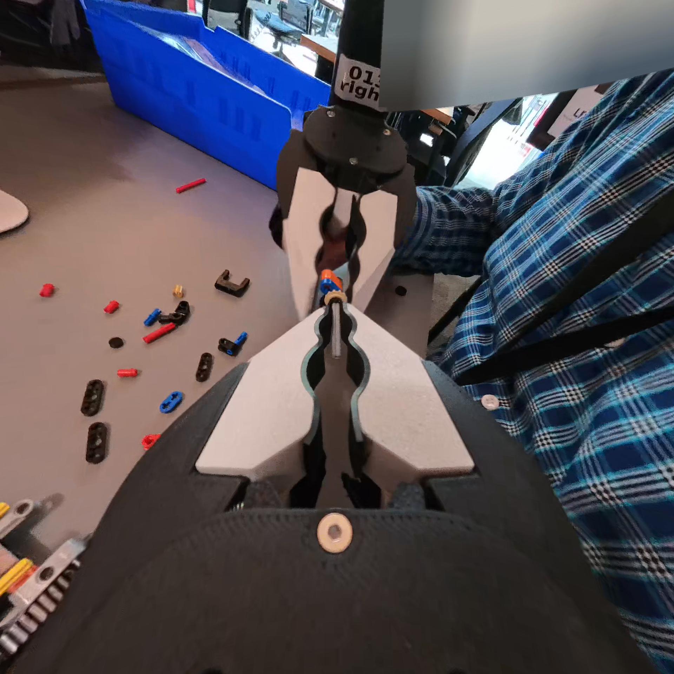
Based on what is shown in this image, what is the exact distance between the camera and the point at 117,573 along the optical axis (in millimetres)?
48

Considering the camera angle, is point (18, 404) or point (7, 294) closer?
point (18, 404)

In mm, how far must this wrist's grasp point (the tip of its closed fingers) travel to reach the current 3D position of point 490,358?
138

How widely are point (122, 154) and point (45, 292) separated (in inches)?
9.29

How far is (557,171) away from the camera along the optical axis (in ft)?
0.83

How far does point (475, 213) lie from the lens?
331 mm

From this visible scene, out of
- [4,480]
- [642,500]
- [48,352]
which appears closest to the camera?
[642,500]

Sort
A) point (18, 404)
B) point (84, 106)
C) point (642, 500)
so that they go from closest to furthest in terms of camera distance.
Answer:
point (642, 500), point (18, 404), point (84, 106)

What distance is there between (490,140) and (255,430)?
5012mm

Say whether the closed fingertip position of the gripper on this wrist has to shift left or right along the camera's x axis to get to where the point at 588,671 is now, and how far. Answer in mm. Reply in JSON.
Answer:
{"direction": "right", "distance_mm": 32}

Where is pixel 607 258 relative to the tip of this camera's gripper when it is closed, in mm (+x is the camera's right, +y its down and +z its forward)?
(153, -29, 9)

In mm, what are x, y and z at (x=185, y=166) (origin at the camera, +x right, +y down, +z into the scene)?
(-197, -222, 368)

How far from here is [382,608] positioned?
1.62 inches

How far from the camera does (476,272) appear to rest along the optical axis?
388mm

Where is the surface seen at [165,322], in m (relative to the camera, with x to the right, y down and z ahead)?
(-0.135, -0.012, 0.222)

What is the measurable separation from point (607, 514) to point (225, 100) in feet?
1.60

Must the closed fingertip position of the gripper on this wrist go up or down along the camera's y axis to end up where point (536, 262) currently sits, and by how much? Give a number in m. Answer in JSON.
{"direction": "up", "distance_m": 0.038}

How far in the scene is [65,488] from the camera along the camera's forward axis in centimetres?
14.9

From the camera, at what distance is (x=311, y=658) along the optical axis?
37mm

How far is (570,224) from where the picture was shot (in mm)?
183

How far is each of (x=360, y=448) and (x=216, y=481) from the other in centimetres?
3.3

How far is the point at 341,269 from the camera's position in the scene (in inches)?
13.54

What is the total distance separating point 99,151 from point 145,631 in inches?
18.10

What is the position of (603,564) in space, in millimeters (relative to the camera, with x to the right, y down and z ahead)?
(113, 96, 119)

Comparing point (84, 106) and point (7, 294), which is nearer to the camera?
point (7, 294)

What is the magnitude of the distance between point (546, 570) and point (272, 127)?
0.43 m

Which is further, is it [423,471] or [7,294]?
[7,294]
